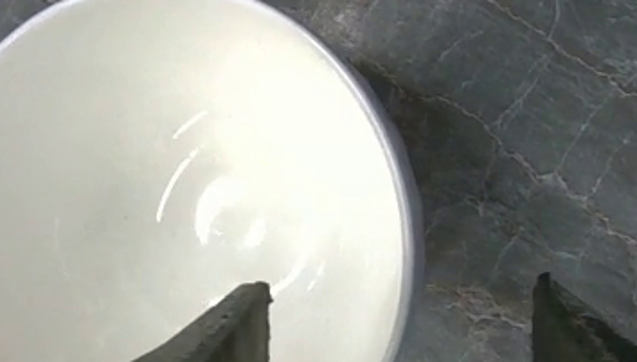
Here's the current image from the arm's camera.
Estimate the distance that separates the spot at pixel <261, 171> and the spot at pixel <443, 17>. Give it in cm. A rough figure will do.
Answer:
About 7 centimetres.
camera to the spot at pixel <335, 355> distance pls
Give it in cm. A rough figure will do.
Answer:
Looks like 18 centimetres.
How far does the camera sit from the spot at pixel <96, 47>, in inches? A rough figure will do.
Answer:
Looks like 7 inches.
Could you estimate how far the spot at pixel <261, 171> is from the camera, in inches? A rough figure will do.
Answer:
Depth: 9 inches.
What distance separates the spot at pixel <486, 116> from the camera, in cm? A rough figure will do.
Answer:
Depth: 22 centimetres.
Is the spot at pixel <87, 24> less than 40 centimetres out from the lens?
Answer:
yes
